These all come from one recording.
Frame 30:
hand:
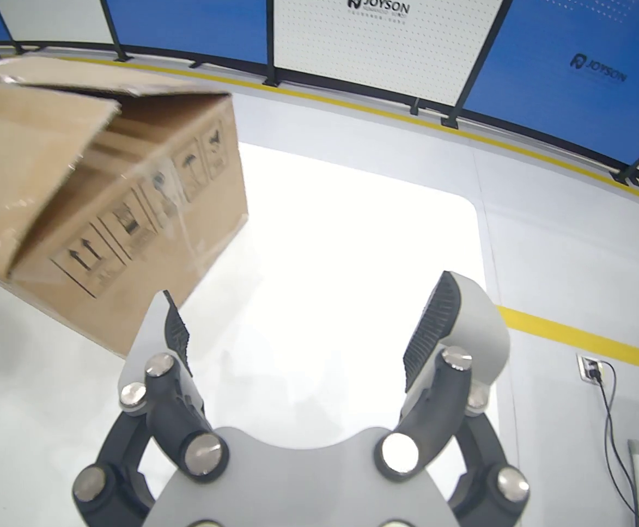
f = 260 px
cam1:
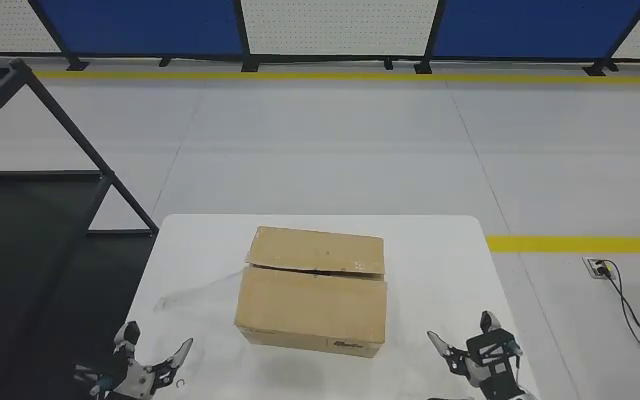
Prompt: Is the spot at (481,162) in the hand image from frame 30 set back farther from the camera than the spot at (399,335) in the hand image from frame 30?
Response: Yes.

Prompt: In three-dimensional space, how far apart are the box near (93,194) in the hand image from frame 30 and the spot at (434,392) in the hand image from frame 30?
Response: 0.7 ft.

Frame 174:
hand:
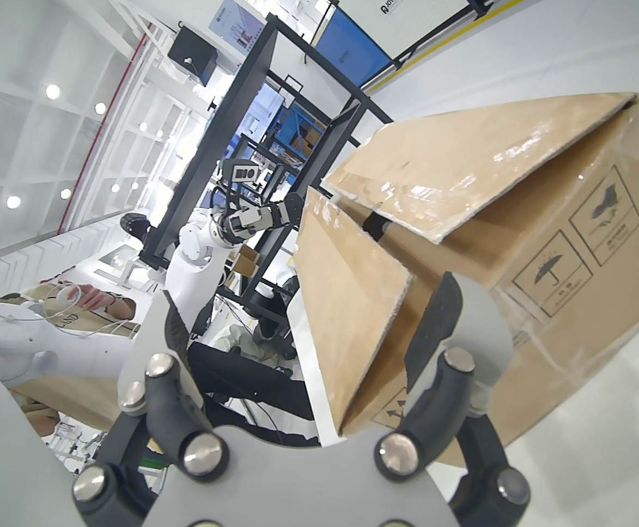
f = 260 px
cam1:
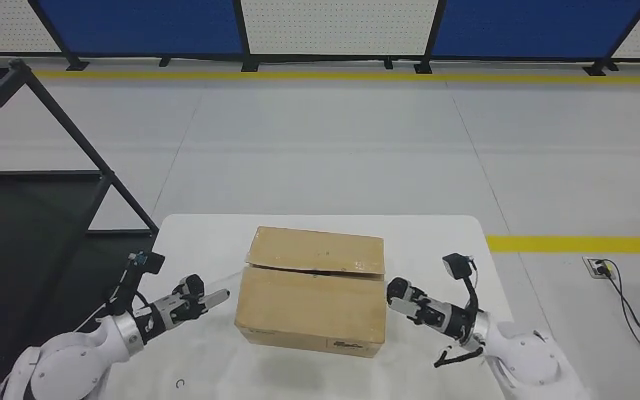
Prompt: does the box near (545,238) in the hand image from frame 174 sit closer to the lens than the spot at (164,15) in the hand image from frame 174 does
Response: Yes.

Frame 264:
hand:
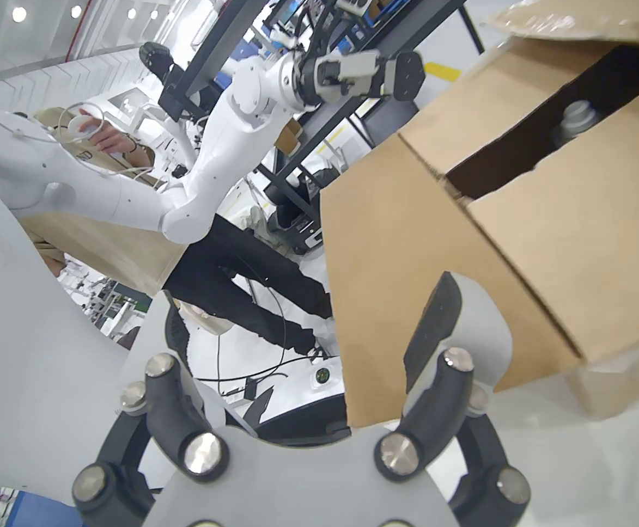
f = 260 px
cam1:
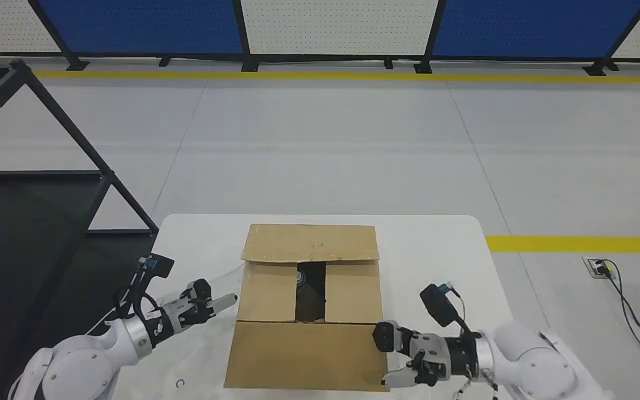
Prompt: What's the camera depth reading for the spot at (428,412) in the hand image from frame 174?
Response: 0.2 ft.

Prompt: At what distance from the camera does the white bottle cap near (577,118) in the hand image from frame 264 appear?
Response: 0.6 ft.

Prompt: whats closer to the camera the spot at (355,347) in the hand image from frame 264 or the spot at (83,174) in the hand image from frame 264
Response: The spot at (355,347) in the hand image from frame 264.

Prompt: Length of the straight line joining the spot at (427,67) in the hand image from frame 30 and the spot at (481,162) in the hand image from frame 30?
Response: 2.7 ft.

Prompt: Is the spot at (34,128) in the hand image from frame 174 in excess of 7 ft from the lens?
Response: Yes.

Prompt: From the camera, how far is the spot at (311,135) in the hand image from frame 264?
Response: 2.5 ft.

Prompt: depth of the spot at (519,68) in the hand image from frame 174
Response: 4.4 ft.

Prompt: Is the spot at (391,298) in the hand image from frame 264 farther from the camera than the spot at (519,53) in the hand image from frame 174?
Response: No.

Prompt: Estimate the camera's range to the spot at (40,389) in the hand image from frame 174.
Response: 2.1 ft.

